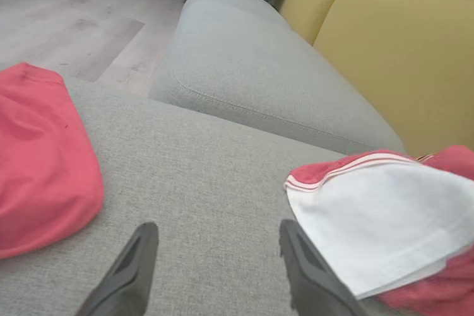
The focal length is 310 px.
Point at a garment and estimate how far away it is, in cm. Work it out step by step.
Position in the image: (392, 214)
Endpoints: (363, 154), (443, 268)
Size in pixels = √((443 - 363)² + (268 - 154)²) = 139 px
Actual size ≈ 10.0 cm
Depth = focal length × actual size / size in pixels = 310 × 10.0 / 139 = 22.3 cm
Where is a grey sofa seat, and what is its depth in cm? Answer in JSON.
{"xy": [243, 72], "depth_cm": 61.4}
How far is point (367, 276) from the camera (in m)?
0.21
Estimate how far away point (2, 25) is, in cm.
133.2
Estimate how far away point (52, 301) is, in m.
0.15
